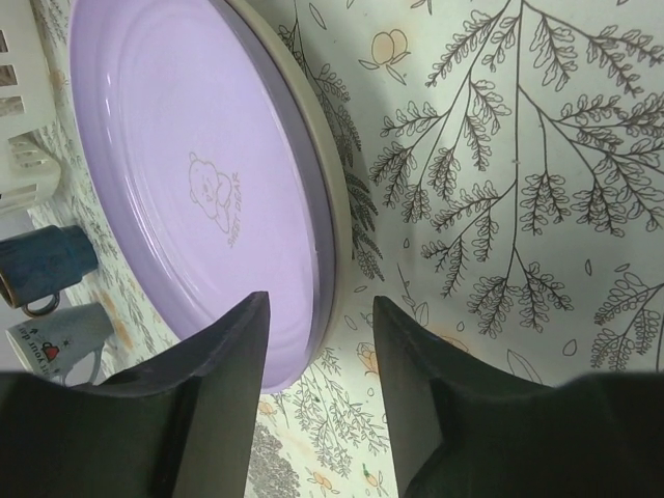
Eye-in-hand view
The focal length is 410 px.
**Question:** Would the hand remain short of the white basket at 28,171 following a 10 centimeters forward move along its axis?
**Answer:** yep

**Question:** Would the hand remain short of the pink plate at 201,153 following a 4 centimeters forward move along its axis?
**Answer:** yep

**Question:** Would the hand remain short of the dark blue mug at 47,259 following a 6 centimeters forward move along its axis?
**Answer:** yep

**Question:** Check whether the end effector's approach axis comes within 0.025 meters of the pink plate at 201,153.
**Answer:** nope

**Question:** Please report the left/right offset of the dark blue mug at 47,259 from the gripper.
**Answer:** 260 millimeters left

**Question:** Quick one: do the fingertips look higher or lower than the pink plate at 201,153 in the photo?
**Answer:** lower

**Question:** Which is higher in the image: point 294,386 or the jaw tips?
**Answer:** the jaw tips

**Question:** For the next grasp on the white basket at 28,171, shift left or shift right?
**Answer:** left

